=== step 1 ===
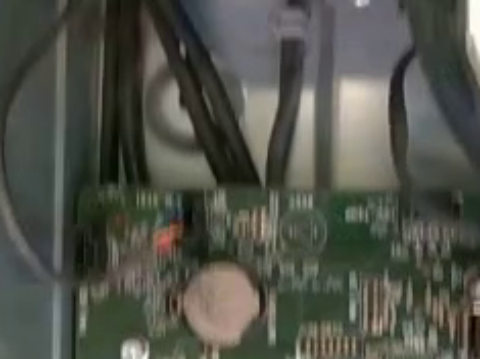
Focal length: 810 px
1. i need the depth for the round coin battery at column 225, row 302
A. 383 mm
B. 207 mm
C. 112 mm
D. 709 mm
B
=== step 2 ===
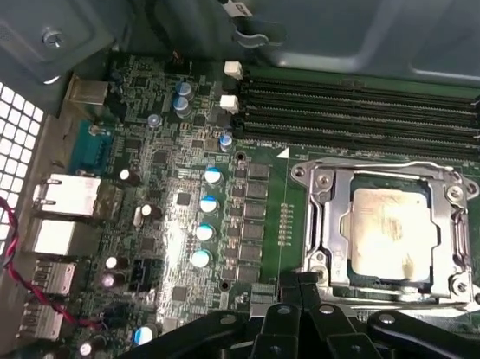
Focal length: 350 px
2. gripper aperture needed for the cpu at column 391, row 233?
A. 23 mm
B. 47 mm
B
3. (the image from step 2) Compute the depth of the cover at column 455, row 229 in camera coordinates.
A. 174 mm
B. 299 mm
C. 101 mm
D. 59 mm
A
